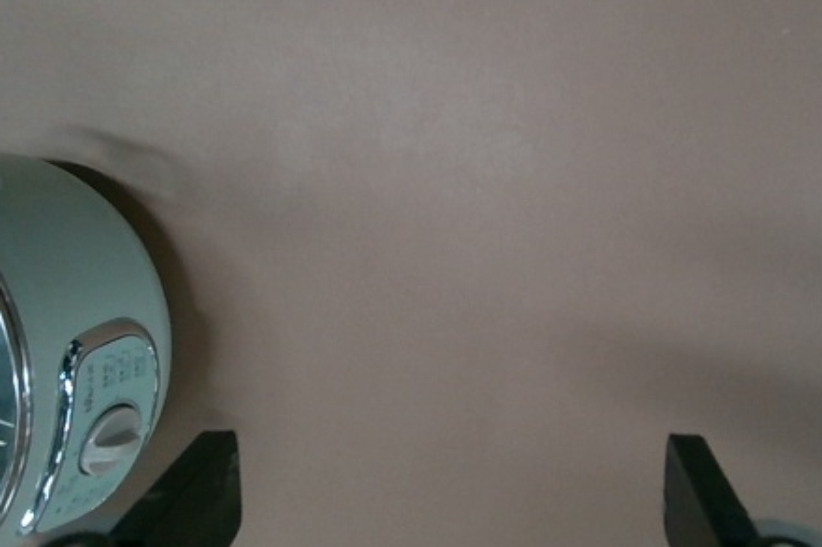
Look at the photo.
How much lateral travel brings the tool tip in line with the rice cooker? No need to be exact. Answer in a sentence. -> That's 23 cm left.
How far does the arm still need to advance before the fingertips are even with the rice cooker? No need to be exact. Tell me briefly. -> About 20 cm.
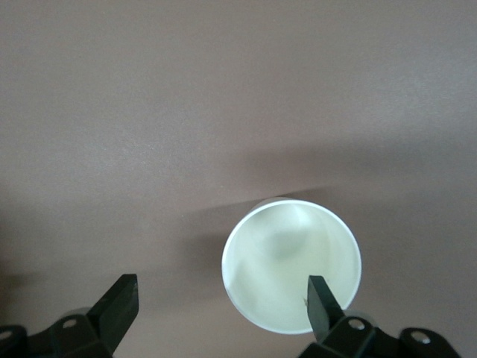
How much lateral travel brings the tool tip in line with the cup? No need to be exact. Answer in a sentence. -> That's 5 cm right.
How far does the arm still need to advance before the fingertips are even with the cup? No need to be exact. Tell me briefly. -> About 8 cm.
